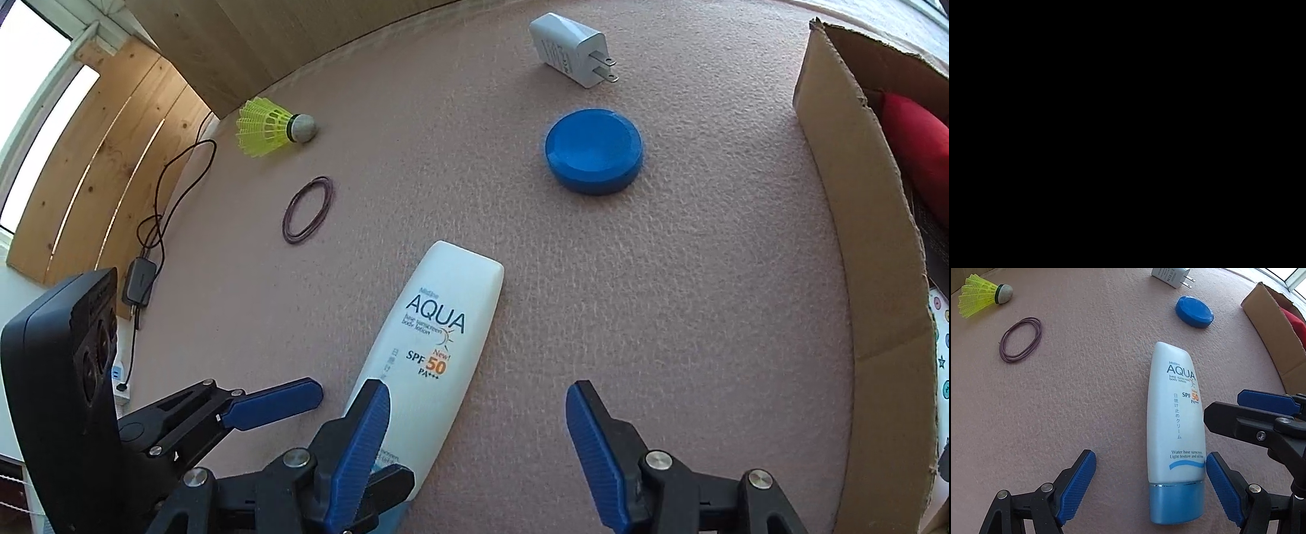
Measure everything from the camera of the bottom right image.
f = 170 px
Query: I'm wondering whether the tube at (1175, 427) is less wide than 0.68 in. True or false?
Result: False.
